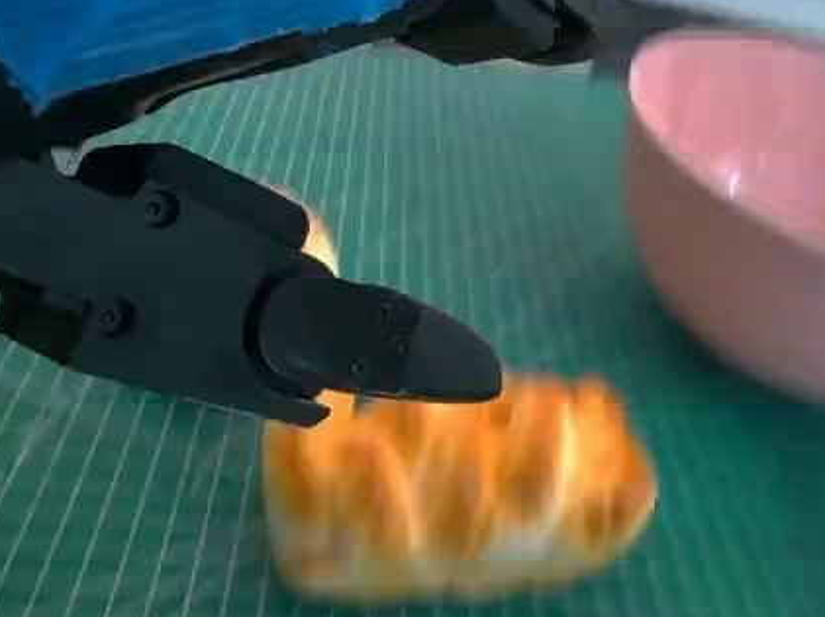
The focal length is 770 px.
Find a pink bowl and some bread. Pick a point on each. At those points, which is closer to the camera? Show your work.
Pink bowl: at (808, 259), depth ≈ 23.7 cm
Bread: at (400, 500), depth ≈ 18.2 cm
Compare the depths: 18.2 < 23.7
Closer: bread
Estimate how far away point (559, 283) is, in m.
0.33
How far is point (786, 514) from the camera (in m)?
0.25
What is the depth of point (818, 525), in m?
0.25
